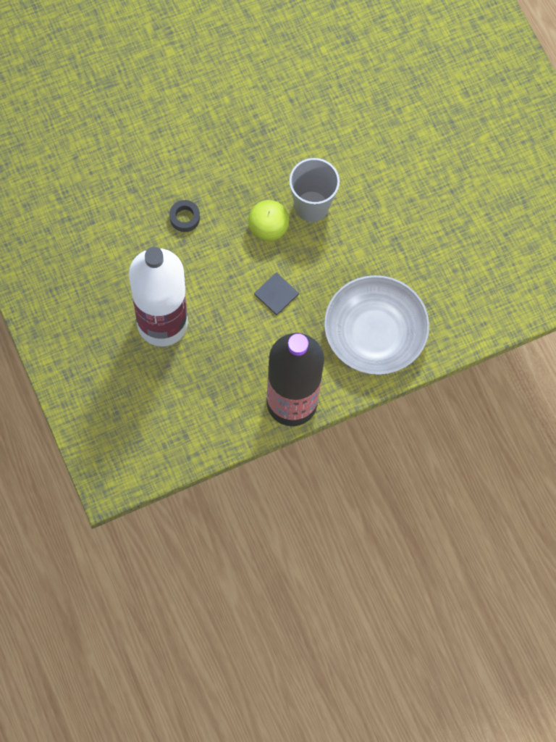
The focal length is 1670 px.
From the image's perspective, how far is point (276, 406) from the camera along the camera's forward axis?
278.6cm

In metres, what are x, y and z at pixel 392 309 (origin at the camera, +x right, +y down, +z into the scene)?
(0.201, -0.107, 2.926)

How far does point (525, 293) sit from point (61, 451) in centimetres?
85.4

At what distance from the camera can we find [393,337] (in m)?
2.912

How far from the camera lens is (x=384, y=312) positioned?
292.5 centimetres

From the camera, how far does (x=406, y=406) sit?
3722 millimetres

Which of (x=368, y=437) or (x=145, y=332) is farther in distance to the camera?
(x=368, y=437)

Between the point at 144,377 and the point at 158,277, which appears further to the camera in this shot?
the point at 144,377

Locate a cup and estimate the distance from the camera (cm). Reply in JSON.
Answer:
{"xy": [313, 188], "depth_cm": 298.3}

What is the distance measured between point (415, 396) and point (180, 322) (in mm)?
1023

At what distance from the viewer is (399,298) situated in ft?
9.580

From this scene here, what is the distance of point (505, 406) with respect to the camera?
3727mm

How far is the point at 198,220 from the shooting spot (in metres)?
2.961

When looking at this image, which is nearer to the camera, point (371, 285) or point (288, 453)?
point (371, 285)

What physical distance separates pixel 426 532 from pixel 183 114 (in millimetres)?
1125

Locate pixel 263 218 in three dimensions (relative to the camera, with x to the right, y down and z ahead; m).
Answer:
(-0.025, -0.265, 2.909)

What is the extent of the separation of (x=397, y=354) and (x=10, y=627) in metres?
1.164

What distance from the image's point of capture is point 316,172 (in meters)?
2.932
